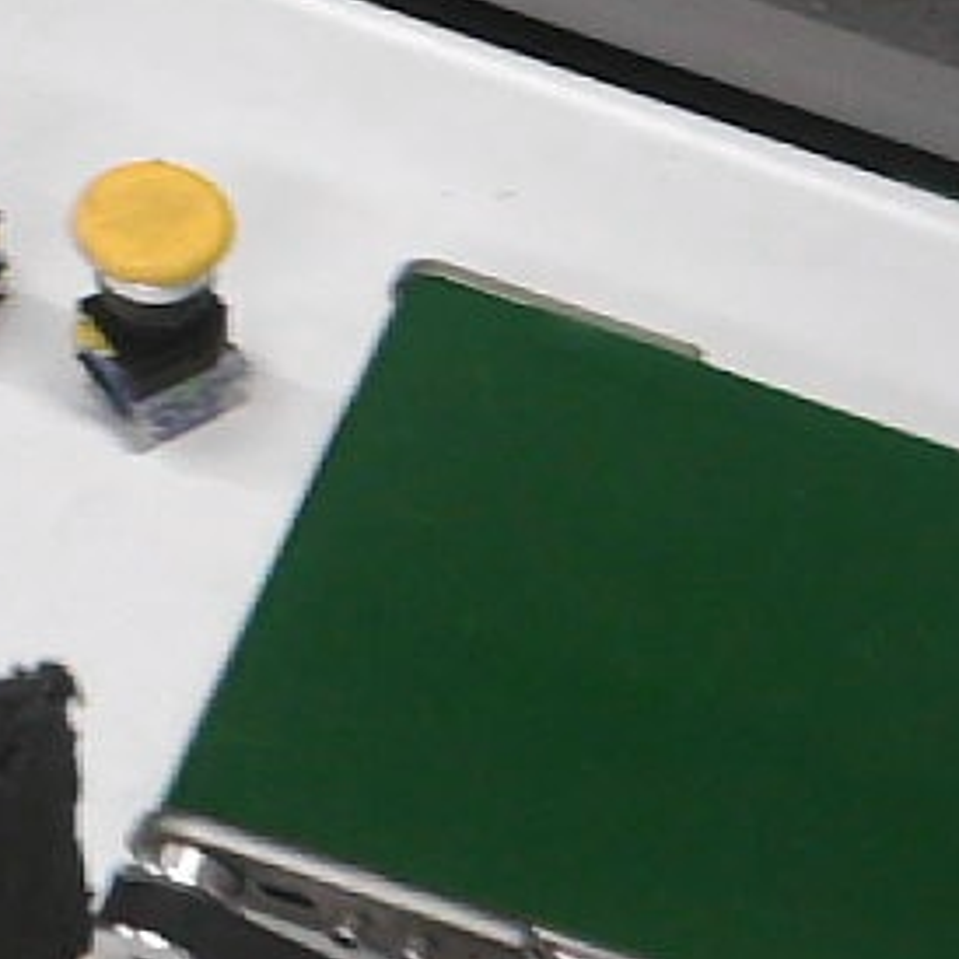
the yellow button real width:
3.6 cm
